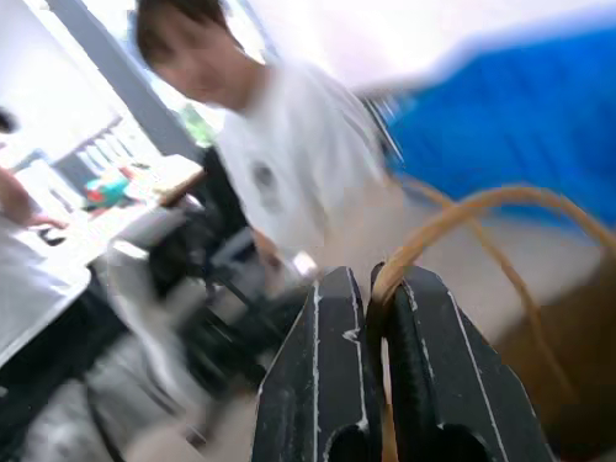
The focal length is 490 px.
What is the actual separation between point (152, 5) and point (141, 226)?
693 mm

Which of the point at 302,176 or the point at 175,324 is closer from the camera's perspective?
the point at 175,324

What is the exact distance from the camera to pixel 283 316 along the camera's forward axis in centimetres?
24.4

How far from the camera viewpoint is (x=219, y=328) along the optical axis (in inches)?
10.19

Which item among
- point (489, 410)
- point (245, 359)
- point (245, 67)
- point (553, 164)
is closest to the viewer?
point (489, 410)

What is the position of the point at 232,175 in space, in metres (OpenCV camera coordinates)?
(-0.153, -0.112, 0.985)

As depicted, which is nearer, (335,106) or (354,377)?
(354,377)

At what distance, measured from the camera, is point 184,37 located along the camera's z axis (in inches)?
32.64

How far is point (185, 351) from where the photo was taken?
261 millimetres

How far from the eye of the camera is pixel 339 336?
71 millimetres

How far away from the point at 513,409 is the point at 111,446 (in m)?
0.319

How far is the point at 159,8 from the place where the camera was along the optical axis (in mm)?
814

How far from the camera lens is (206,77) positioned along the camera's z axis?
33.74 inches

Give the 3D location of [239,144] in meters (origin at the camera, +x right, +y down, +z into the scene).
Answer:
(-0.132, -0.168, 0.946)

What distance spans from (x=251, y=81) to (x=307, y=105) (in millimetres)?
111

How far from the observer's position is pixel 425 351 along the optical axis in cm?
6.7

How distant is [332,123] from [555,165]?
521 millimetres

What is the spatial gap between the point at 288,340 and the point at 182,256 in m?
0.208

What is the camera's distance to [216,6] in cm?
84.2

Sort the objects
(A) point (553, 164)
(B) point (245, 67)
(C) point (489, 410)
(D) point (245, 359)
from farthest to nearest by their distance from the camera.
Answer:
(B) point (245, 67), (A) point (553, 164), (D) point (245, 359), (C) point (489, 410)

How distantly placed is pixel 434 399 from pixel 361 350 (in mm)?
12

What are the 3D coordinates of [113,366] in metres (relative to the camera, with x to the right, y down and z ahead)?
(-0.125, 0.088, 0.315)

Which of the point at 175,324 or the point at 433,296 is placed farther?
the point at 175,324
